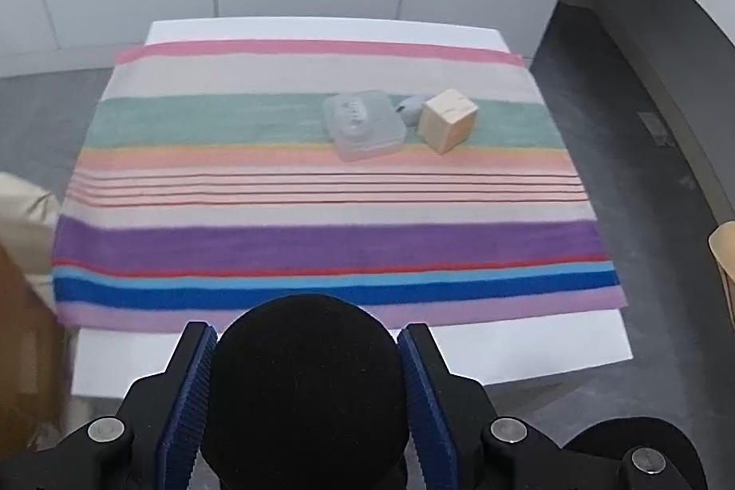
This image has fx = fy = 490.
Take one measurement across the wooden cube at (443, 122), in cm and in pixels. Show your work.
Actual size ~ 7.2 cm
Opposite edges: (424, 142), (468, 98)
Size in the image = sqrt((468 - 424)**2 + (142 - 98)**2) = 62 px
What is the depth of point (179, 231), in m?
0.477
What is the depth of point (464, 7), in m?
1.166
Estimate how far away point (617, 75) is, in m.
1.440
